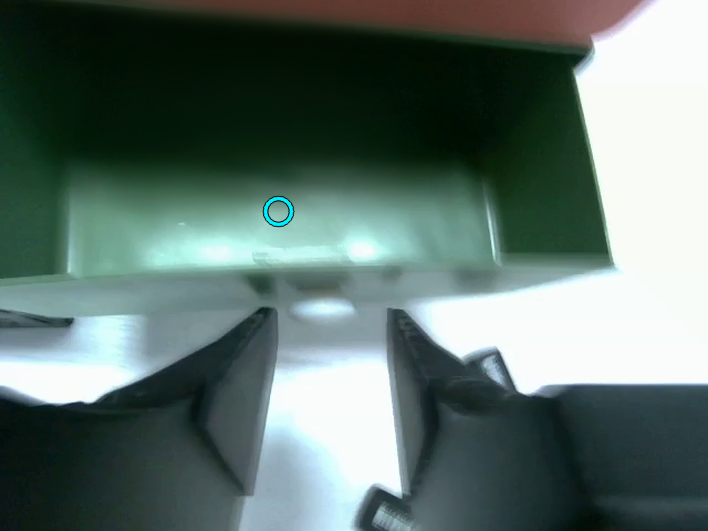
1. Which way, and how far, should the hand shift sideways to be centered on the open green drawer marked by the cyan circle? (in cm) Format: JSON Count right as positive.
{"right_cm": -2.5}
